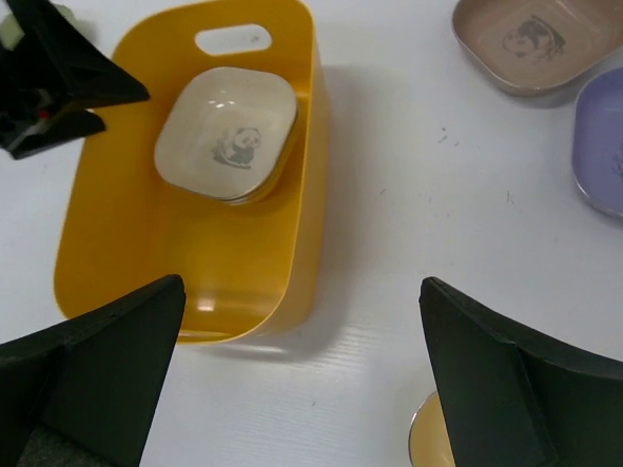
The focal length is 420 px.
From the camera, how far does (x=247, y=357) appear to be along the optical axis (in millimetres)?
394

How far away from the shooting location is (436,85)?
1.424ft

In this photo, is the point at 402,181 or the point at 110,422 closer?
the point at 110,422

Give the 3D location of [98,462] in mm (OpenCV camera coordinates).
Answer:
(-48, 52, 93)

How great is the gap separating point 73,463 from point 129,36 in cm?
41.8

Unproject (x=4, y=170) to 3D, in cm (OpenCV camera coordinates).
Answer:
(-41.3, -8.5, 55.5)

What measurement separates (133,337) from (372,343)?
0.29 meters

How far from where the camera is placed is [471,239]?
37.6 cm

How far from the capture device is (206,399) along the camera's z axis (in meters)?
0.39

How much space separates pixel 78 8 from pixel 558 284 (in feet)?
2.43

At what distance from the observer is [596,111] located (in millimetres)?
375

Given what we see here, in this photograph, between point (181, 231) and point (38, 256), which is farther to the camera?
point (38, 256)

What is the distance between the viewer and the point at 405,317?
37.0cm

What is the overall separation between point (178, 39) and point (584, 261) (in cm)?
44.0

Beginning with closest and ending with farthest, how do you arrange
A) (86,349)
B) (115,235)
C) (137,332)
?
(86,349) → (137,332) → (115,235)

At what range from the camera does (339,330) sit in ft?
1.25

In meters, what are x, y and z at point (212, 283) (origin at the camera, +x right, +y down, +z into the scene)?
(-0.101, 0.051, 0.424)

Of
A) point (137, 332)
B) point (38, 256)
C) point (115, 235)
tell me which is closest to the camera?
point (137, 332)

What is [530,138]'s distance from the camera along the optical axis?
0.39 m

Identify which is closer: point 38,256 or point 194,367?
point 194,367

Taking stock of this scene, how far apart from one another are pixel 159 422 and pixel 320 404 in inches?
6.31

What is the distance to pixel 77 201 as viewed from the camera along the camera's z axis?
36.0 cm

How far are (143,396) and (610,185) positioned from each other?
40.5 cm
